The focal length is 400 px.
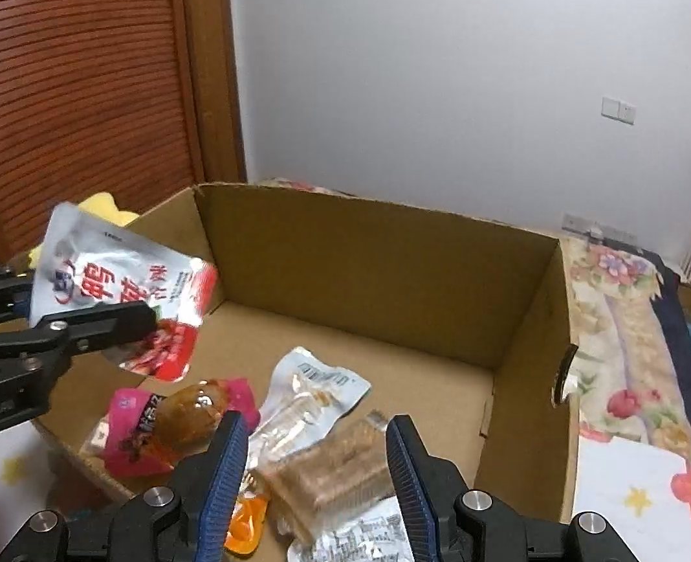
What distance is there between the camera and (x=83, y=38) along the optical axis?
0.666m

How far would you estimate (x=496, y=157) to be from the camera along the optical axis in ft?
5.723

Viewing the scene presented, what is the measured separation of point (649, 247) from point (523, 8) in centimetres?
128.2

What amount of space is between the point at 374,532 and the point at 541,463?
0.104m

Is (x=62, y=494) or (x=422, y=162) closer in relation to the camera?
(x=62, y=494)

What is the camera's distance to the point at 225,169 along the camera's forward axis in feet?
6.698

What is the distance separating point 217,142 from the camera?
1.929m

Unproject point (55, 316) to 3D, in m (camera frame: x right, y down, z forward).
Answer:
(-0.114, 0.011, 0.126)

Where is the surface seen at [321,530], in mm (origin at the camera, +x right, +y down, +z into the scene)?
(-11, 133, 184)

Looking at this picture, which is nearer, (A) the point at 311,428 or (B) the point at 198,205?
(A) the point at 311,428

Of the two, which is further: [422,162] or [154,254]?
[422,162]

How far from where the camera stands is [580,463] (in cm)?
22.5

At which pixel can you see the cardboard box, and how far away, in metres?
[372,252], 0.298 metres

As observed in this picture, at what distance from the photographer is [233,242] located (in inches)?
13.77

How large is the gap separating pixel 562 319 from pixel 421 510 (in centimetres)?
14.2

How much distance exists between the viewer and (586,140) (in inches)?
59.43

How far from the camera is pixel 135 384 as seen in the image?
29.0 cm

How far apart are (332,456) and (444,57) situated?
183.5cm
